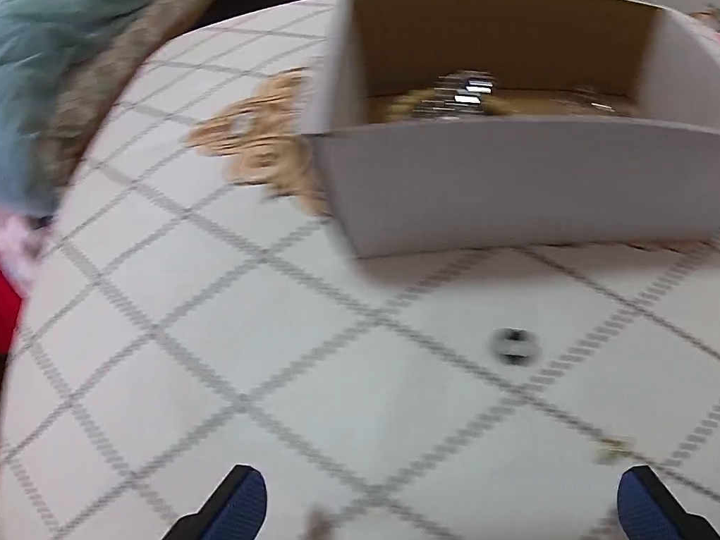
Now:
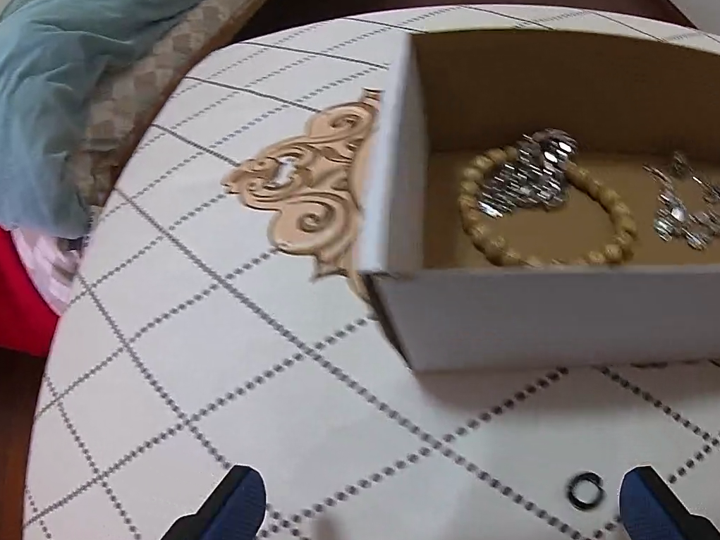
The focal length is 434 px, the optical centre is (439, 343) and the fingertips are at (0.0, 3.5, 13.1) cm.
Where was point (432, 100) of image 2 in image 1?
[369, 49]
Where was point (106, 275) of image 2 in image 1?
[78, 228]
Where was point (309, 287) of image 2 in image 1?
[264, 207]
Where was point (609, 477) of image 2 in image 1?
[536, 334]
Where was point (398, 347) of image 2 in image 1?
[341, 230]
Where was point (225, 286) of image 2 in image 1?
[187, 220]
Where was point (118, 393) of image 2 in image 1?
[88, 322]
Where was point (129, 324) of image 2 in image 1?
[100, 261]
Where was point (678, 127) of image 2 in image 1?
[585, 66]
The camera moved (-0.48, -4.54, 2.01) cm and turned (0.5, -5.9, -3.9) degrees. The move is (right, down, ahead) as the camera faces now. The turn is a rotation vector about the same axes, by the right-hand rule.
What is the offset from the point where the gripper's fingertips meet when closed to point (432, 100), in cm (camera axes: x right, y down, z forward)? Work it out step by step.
In image 1: (369, 49)
Lens distortion: too large to triangulate
Depth by eye ≈ 17.4 cm
Right of the camera ≈ -0.3 cm
Down from the camera ≈ -11.0 cm
From the fingertips = (right, down, depth) − fingertips = (-0.3, -11.0, 17.4) − (0.0, 3.5, 13.1) = (-0.3, -14.5, 4.3) cm
If I closed now, would that point be between the fingertips? no
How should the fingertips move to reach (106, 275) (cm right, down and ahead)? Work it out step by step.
In image 1: (78, 228)
Lens distortion: too large to triangulate
Depth by eye ≈ 20.0 cm
Right of the camera ≈ -19.9 cm
Down from the camera ≈ -4.1 cm
From the fingertips = (right, down, depth) − fingertips = (-19.9, -4.1, 20.0) − (0.0, 3.5, 13.1) = (-19.9, -7.6, 6.9) cm
If I closed now, would that point be between the fingertips? no
